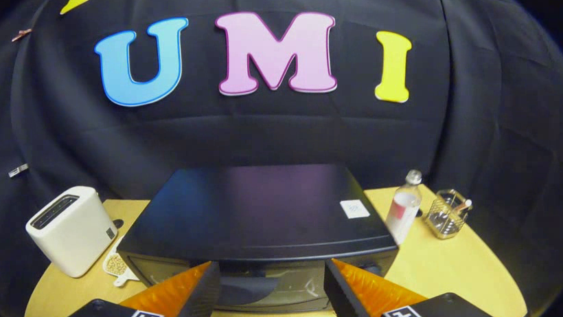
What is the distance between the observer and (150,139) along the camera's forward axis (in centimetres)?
69.7

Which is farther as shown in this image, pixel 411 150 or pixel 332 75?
pixel 411 150

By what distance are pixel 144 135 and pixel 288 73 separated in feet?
1.81

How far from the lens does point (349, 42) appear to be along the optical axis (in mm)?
665

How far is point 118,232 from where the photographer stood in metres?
0.45

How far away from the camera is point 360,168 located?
857mm

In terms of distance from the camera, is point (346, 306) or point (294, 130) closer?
point (346, 306)

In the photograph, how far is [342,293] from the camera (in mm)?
98

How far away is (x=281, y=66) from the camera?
67.3 cm

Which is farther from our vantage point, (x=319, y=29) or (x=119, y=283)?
(x=319, y=29)

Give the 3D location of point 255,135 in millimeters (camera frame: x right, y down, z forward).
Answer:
(-88, -91, 750)

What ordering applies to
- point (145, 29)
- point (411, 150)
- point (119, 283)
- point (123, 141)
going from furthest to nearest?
point (411, 150) > point (123, 141) > point (145, 29) > point (119, 283)

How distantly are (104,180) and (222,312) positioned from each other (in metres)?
0.80

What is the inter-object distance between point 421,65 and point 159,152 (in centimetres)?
109.9

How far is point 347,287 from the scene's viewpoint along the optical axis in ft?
0.33

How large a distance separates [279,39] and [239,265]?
718mm

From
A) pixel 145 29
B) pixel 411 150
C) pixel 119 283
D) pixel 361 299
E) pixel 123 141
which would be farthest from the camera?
pixel 411 150

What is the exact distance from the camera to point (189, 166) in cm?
75.8

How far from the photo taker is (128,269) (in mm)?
330

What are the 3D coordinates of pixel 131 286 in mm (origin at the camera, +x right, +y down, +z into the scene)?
(-294, 282, 297)

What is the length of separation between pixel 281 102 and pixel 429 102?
0.64 meters

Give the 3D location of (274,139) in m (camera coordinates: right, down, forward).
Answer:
(-0.022, -0.076, 0.766)

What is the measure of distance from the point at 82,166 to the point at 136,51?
0.58m
